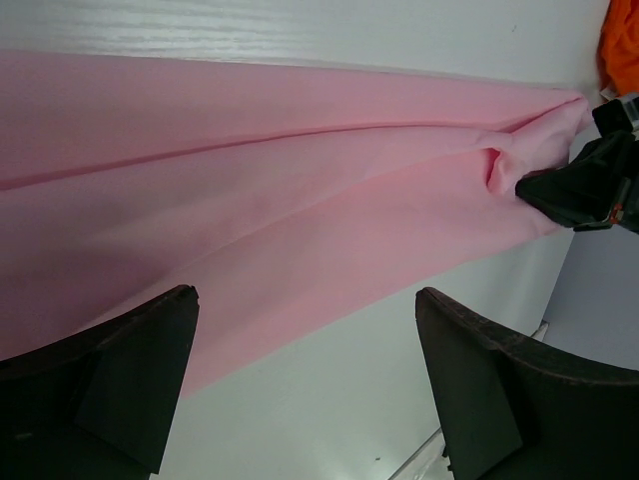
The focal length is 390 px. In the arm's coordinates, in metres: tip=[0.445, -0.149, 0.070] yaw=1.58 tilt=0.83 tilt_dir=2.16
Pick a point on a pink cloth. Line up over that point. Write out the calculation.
Pink cloth: pixel (301, 194)
Where the gripper would land: (232, 242)
Error right in the picture: about 0.041 m
Error up in the picture: about 0.014 m
Picture right, in the arm's axes = (cos(yaw), sin(yaw)) = (cos(1.58), sin(1.58)) = (-0.009, 1.000)
Picture up, in the arm's axes = (-sin(yaw), cos(yaw)) = (-1.000, -0.009)
Move = error right * picture right + error up * picture up = 0.041 * (-0.009, 1.000) + 0.014 * (-1.000, -0.009) = (-0.014, 0.041) m
New position = tip + move = (0.445, -0.149) + (-0.014, 0.041) = (0.431, -0.108) m
Length of the move = sqrt((-0.014)^2 + 0.041^2) = 0.043 m
Lined up before moving (within 0.02 m)? 0.043 >= 0.02, so no
